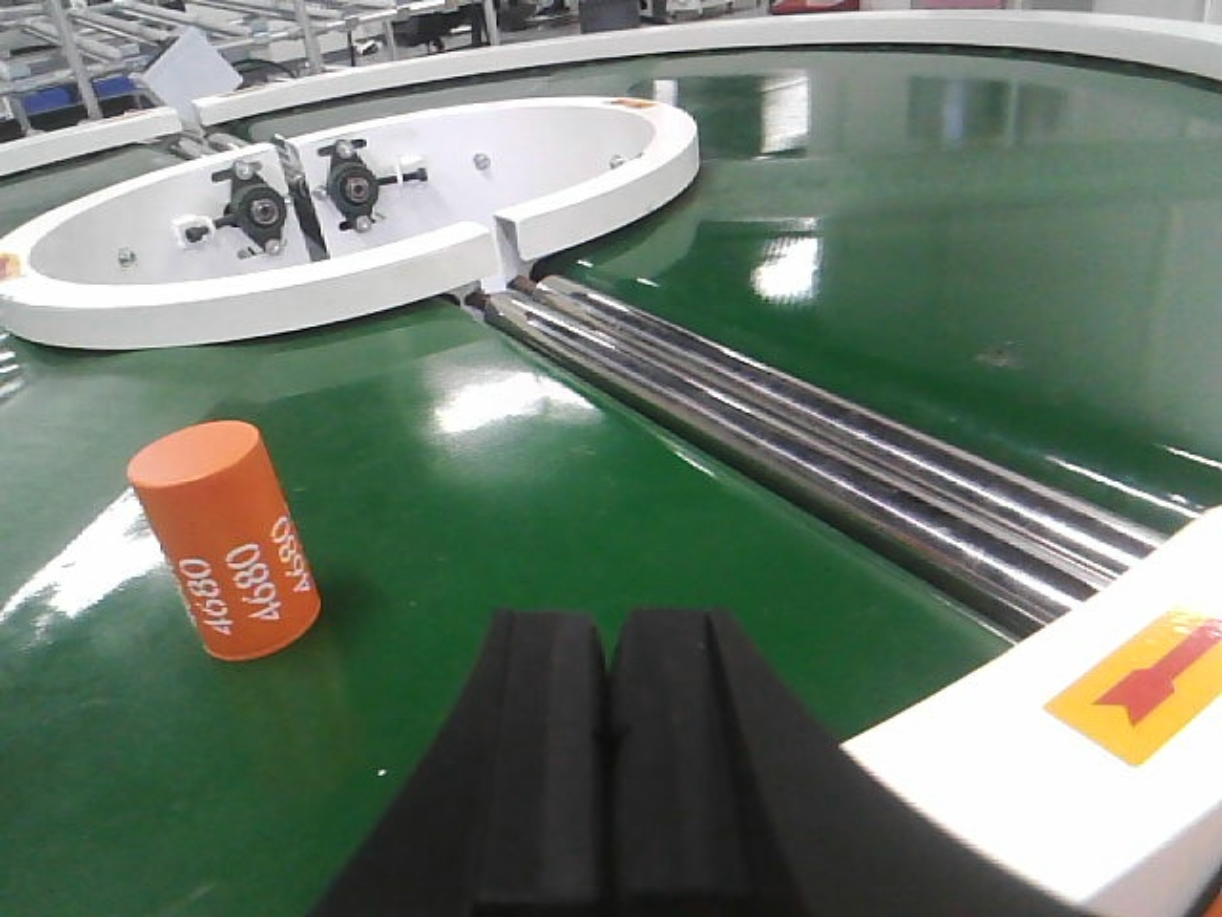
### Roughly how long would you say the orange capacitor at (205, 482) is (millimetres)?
I'd put the orange capacitor at (205, 482) at 87 mm.

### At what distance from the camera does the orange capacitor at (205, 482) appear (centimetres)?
Roughly 31.3 cm.

